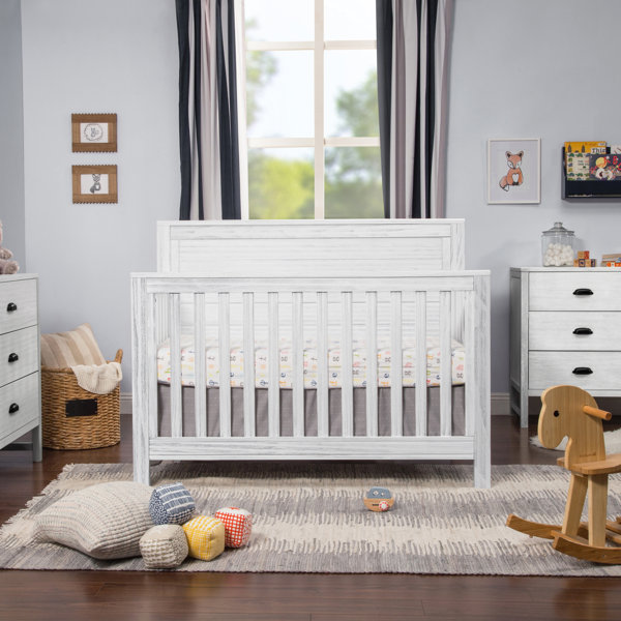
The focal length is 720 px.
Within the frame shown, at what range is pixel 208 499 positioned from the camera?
2.23 m

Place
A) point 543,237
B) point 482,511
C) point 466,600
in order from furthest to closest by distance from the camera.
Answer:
1. point 543,237
2. point 482,511
3. point 466,600

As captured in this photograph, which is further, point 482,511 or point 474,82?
point 474,82

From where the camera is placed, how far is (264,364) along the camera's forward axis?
7.90 ft

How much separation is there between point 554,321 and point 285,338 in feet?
4.37

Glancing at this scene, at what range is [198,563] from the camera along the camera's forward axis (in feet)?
5.76

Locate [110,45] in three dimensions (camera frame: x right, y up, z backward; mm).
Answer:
(-998, 1323, -3613)

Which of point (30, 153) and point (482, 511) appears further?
point (30, 153)

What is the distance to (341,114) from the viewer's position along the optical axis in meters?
3.79

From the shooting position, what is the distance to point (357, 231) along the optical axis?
307 centimetres

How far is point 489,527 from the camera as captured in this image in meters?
1.97

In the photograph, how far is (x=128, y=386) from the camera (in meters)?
3.74

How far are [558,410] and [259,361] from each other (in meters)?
1.04

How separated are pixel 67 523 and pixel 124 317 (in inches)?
78.2

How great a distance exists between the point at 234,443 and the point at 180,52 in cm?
207

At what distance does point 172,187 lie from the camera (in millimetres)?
3646

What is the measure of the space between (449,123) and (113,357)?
208cm

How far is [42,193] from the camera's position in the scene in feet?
12.0

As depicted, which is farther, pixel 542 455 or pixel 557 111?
pixel 557 111

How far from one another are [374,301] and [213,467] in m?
0.87

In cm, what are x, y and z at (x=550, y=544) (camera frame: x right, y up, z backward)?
(61, -59, -184)

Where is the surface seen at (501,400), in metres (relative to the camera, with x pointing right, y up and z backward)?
(0.97, -0.45, -3.68)

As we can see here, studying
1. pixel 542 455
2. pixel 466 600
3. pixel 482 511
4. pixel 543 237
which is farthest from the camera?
pixel 543 237
